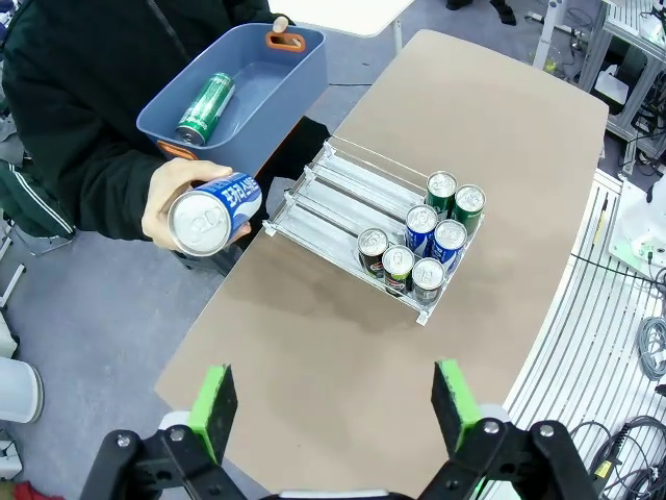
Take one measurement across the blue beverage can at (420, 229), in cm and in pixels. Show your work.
Actual size ≈ 4.3 cm
Endpoints: (406, 225), (432, 233)
Apparent size = √((432 - 406)² + (233 - 225)²) = 27 px
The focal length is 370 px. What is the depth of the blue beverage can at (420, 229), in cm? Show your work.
Depth = focal length · actual size / apparent size = 370 · 4.3 / 27 = 58.9 cm
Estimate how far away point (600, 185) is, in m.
0.833
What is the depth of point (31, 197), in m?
1.513
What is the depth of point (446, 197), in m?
0.596
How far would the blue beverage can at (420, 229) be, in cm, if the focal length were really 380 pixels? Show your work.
Depth = focal length · actual size / apparent size = 380 · 4.3 / 27 = 60.5 cm
